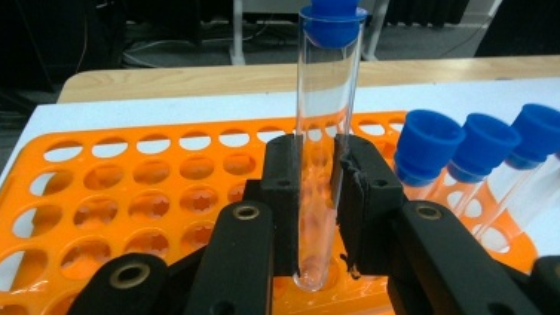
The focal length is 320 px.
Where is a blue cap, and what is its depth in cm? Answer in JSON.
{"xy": [431, 134], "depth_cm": 9.2}
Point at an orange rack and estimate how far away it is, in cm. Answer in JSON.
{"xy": [112, 192], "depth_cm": 15.3}
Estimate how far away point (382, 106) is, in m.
0.327
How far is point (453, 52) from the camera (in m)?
2.057
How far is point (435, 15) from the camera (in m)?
2.327
